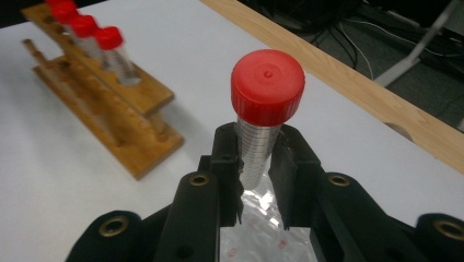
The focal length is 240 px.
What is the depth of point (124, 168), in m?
0.264
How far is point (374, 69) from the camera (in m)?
1.386
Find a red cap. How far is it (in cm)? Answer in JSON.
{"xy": [108, 36], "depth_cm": 18.8}
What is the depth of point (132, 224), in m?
0.057
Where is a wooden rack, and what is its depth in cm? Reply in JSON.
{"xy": [115, 108], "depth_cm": 29.4}
